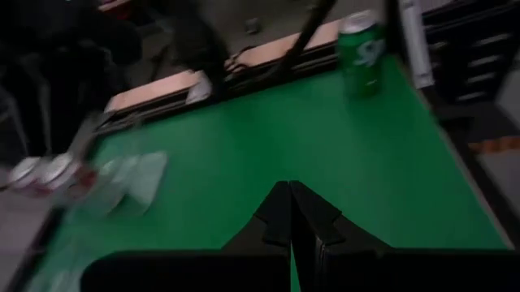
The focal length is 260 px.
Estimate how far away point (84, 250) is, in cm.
46.5
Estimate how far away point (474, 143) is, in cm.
33.3
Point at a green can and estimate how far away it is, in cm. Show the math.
Position in the image: (360, 37)
Endpoints: (339, 53), (382, 53)
Span in the image = 382 - 339 = 43 px
Real span ≈ 6.3 cm
Depth = focal length · real span / span in the image = 260 · 6.3 / 43 = 38.1 cm
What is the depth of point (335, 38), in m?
0.550
